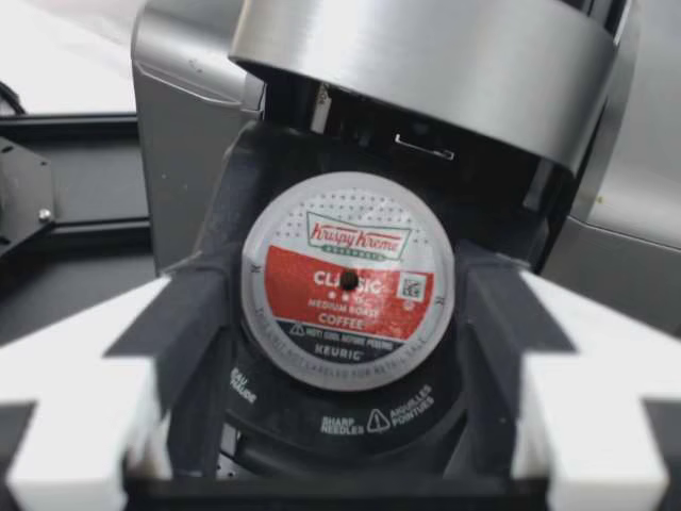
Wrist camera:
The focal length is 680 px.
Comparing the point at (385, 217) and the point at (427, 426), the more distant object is the point at (427, 426).
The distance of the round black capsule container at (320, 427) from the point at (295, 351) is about 5.6 cm.
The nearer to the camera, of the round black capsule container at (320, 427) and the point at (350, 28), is the point at (350, 28).
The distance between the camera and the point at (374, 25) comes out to 14.5 cm.
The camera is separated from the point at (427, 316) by 12.2 cm.
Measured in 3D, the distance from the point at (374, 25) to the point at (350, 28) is 0.5 cm.
